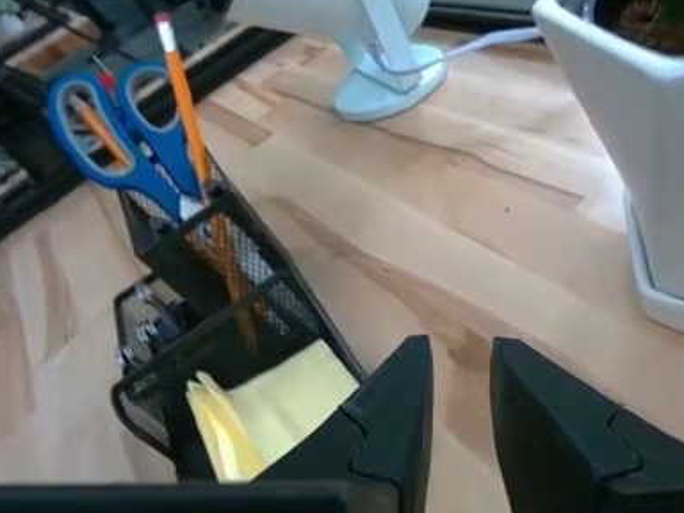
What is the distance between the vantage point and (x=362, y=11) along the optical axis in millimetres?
427

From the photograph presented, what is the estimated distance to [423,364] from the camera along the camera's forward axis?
0.296ft

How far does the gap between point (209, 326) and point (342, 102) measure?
28.0 centimetres

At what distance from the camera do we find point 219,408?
10.82 inches

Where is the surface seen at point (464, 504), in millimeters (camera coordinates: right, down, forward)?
(48, 98, 223)

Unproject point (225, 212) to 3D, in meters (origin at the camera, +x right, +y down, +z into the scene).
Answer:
(-0.053, -0.020, 0.281)

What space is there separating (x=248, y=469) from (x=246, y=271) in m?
0.101

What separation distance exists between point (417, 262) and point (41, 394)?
274 mm

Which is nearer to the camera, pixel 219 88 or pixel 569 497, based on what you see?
pixel 569 497

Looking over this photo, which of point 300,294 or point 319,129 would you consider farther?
point 319,129

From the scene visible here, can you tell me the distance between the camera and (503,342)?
0.101 meters

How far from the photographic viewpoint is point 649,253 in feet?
0.693

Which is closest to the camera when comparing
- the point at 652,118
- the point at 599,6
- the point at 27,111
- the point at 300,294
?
the point at 652,118

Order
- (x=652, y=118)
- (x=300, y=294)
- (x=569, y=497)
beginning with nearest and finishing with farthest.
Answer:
(x=569, y=497) → (x=652, y=118) → (x=300, y=294)

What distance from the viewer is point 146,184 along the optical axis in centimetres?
31.9

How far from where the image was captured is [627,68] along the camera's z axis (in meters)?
0.142

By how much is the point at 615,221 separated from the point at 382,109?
0.775 ft

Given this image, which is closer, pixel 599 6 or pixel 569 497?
pixel 569 497

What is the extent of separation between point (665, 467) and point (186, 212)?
0.291 m

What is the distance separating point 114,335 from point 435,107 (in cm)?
28.9

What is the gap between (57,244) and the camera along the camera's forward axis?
591 mm

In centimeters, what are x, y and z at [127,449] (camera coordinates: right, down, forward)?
(-11.8, 10.8, 33.8)

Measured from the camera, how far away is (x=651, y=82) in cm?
13.5
